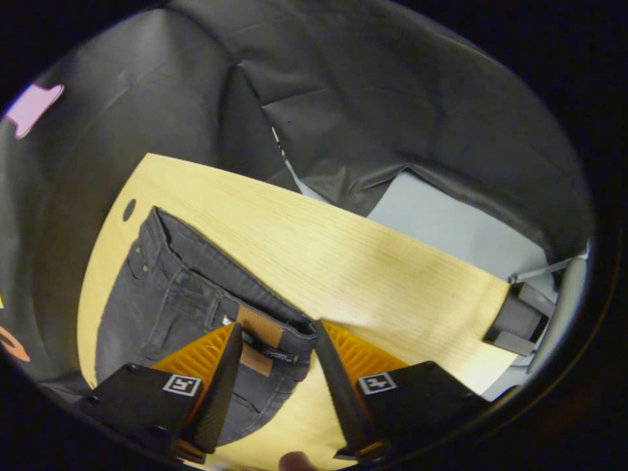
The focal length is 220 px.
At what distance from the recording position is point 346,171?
847 millimetres

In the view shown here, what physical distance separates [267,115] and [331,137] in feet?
0.81

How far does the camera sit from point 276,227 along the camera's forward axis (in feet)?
0.60

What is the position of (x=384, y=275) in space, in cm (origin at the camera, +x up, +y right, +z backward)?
(-3.1, 5.1, -14.3)

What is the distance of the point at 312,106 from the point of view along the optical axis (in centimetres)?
57.2

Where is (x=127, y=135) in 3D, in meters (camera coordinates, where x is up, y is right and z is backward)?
(0.269, -0.399, -0.276)

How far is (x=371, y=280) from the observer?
0.14 meters

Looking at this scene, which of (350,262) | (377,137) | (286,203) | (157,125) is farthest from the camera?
(377,137)

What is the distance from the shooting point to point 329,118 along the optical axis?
61.7 centimetres

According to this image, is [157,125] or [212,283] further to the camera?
[157,125]

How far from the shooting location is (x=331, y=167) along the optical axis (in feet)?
2.74

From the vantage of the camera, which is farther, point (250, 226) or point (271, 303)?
point (250, 226)

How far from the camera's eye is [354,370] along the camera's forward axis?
79 millimetres

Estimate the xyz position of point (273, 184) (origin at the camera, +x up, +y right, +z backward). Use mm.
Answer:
(253, -171, -869)

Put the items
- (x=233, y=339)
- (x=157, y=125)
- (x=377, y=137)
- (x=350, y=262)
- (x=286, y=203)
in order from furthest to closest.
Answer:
(x=377, y=137), (x=157, y=125), (x=286, y=203), (x=350, y=262), (x=233, y=339)

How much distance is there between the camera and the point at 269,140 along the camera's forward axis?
2.263ft

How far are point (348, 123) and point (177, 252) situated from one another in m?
0.69

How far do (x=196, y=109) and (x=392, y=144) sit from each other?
0.66m

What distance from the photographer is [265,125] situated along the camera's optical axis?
2.072 feet

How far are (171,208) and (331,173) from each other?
728mm

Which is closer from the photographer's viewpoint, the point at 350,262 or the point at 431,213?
the point at 350,262

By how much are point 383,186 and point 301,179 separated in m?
0.36

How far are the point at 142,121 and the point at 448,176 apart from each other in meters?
1.02
